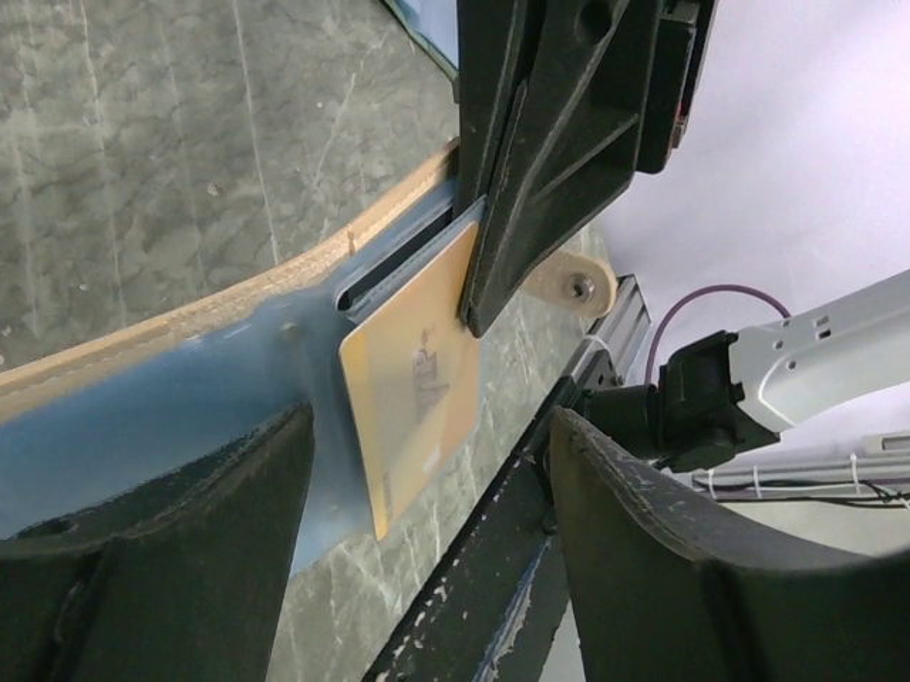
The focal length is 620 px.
forward gap from the gripper tips along the tool axis to the tan credit card at column 413, row 351 = 0.5 in
